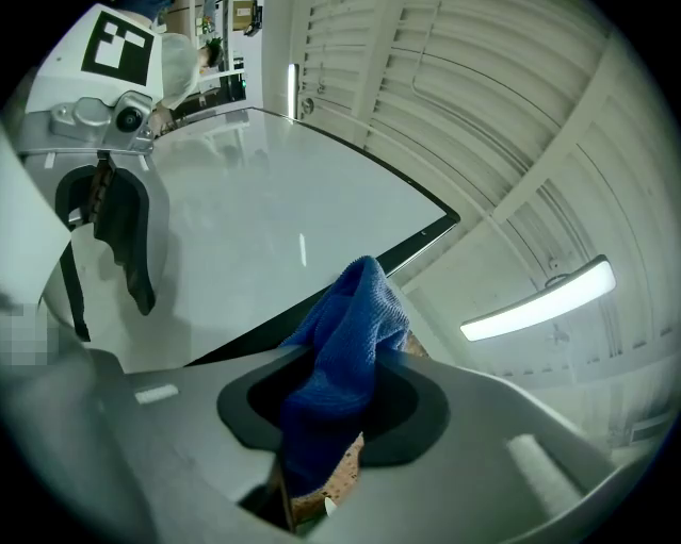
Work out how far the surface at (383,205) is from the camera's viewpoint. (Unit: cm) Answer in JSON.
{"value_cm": 20.8}
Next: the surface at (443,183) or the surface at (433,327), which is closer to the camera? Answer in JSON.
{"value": "surface at (443,183)"}
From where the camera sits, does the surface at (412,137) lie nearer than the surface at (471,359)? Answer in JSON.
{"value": true}
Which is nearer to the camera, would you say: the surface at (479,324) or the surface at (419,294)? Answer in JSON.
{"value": "surface at (479,324)"}
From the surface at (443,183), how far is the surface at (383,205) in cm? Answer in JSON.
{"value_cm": 133.2}
